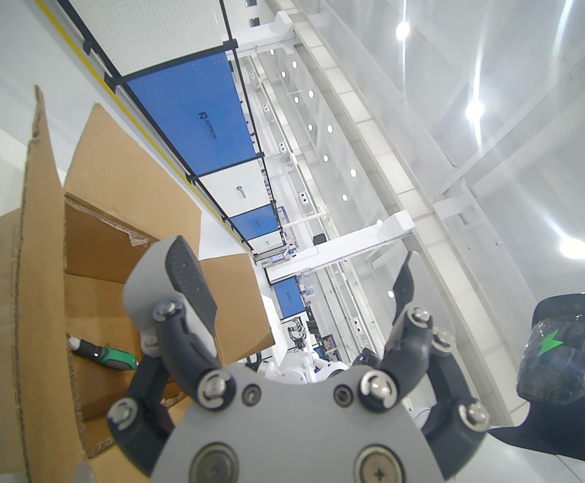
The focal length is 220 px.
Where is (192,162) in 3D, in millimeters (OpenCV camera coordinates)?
(-1418, -1046, 2863)

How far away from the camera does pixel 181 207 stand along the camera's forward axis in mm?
418

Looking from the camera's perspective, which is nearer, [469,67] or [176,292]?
[176,292]

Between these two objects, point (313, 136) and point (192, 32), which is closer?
point (192, 32)

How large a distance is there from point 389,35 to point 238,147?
4.310 meters

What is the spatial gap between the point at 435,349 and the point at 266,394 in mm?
62

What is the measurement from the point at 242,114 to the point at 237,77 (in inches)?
15.66

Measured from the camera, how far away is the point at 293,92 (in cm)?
752.0

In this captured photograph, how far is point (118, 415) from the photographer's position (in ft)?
0.208

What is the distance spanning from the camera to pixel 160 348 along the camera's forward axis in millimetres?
72

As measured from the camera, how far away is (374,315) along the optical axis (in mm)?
6779

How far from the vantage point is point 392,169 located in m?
5.379

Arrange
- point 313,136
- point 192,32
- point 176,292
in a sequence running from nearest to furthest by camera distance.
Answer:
point 176,292, point 192,32, point 313,136

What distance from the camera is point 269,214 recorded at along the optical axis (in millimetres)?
4513

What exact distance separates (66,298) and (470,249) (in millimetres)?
6038

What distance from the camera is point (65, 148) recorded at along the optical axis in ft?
3.605

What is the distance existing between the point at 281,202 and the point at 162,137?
15.415ft

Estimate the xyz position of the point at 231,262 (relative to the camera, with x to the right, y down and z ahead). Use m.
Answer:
(-0.157, 0.051, 0.510)

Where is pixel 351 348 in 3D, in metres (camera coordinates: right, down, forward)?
(1.624, 3.342, 6.735)

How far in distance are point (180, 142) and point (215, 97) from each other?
0.710 meters

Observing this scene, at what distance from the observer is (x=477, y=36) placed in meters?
2.968

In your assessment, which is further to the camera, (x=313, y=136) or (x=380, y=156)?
(x=313, y=136)

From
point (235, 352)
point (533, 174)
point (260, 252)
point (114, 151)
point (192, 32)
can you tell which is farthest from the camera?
point (260, 252)
